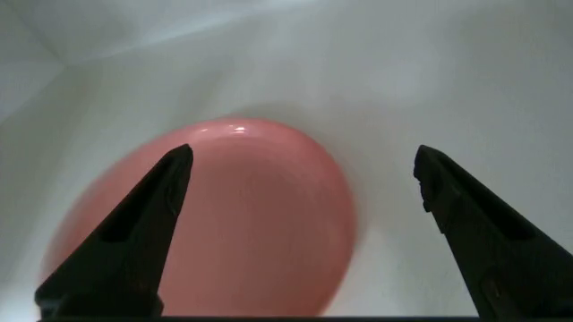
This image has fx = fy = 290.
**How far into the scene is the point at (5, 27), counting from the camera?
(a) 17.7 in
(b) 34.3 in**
(a) 17.7 in

